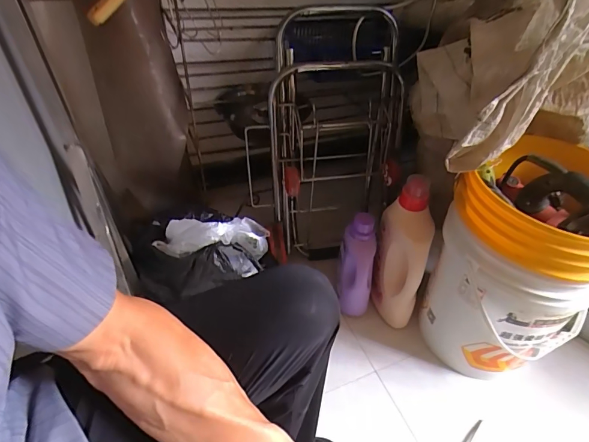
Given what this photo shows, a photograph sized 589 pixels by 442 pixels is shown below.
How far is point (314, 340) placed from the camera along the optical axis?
1.379 feet

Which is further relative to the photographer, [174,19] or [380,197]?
[380,197]

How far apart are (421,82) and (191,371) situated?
62.1 cm

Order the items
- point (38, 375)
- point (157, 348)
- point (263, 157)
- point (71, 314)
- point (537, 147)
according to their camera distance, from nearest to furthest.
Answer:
1. point (71, 314)
2. point (157, 348)
3. point (38, 375)
4. point (537, 147)
5. point (263, 157)

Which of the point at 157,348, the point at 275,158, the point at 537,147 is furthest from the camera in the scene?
the point at 275,158

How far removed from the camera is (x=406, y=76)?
3.326 ft

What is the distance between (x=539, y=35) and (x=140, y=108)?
0.786 m

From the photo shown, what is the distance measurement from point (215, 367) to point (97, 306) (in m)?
0.136

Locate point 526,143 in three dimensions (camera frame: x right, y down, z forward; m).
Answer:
(0.455, -0.153, 0.722)

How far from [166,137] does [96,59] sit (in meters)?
0.217

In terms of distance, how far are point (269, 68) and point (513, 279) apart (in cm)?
83.5

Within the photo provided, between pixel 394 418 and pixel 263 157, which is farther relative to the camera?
pixel 263 157

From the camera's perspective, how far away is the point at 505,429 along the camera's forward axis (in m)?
0.755

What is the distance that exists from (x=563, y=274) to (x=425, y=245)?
26.0 centimetres

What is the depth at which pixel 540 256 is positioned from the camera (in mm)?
563

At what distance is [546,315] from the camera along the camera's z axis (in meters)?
0.641

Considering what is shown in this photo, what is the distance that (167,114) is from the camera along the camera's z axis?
87.4 cm

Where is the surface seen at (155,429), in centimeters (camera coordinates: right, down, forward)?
(-12.7, 19.2, 35.6)

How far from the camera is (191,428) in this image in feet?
1.151

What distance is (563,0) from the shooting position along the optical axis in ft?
1.518

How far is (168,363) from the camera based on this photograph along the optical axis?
354 mm

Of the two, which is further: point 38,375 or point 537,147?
point 537,147

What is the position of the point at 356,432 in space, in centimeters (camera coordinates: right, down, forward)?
(12.7, 42.5, 75.7)
